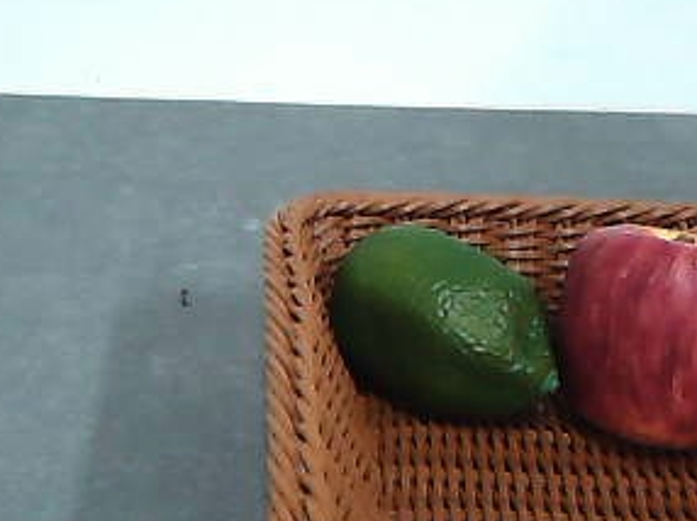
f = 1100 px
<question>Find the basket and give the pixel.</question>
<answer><481, 505></answer>
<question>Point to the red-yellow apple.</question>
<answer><673, 329></answer>
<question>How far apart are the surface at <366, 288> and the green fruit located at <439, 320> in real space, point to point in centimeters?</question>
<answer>2.9</answer>
